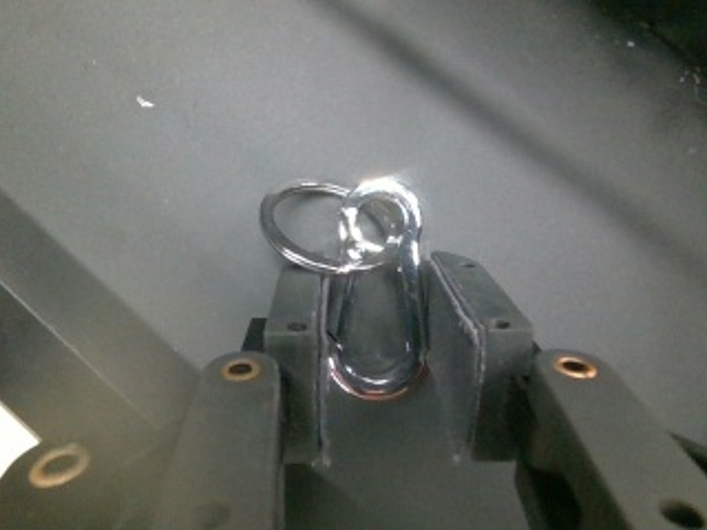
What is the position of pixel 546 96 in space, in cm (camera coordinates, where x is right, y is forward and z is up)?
(4.6, 11.6, 4.0)

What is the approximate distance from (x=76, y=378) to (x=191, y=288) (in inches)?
1.28

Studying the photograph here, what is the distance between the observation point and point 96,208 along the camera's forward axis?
113 mm

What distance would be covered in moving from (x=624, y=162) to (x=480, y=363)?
0.072 meters

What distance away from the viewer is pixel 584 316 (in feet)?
0.374

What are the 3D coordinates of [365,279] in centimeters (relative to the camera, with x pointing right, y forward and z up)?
(0.2, 9.4, -0.3)

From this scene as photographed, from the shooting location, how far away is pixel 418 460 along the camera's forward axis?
11.1 cm

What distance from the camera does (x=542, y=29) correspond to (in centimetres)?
11.6

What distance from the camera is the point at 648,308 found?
0.375ft

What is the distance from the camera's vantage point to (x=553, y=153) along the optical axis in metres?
0.115

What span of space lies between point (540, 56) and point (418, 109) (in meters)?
0.032

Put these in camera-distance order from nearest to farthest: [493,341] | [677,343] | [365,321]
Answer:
1. [493,341]
2. [365,321]
3. [677,343]

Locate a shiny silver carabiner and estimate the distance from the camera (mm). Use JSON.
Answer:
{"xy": [378, 299], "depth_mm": 94}

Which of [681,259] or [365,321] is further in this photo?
[681,259]

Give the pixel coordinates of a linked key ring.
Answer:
(292, 235)

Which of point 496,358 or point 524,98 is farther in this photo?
point 524,98

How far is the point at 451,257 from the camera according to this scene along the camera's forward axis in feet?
0.327

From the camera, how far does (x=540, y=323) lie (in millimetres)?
114

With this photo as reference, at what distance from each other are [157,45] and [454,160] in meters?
0.077
